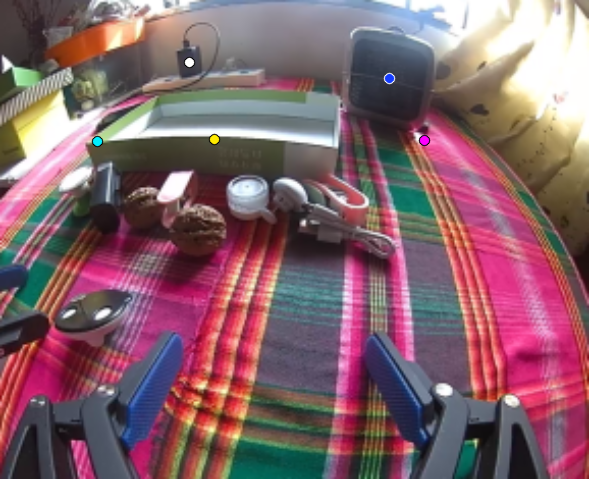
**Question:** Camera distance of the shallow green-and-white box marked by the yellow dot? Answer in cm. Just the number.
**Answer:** 18.8

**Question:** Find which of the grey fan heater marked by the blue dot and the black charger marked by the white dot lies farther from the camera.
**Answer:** black charger

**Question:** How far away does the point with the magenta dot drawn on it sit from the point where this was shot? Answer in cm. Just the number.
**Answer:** 31.3

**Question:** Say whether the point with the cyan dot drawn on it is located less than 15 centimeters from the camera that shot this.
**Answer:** no

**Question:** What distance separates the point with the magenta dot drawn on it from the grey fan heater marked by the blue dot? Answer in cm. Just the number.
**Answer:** 9.4

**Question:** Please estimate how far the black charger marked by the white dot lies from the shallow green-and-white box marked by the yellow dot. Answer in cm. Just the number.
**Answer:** 40.6

